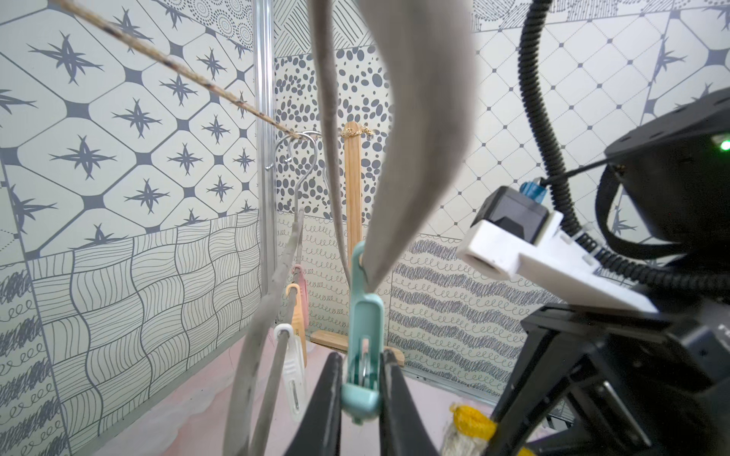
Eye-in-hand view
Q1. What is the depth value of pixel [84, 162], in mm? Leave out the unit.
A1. 339

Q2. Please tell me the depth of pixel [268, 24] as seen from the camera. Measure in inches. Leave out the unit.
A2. 22.5

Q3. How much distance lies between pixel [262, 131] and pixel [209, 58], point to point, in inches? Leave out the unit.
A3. 6.5

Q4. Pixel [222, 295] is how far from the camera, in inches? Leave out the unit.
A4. 22.6

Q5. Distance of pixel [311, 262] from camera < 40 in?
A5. yes

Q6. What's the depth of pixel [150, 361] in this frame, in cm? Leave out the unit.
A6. 44.6

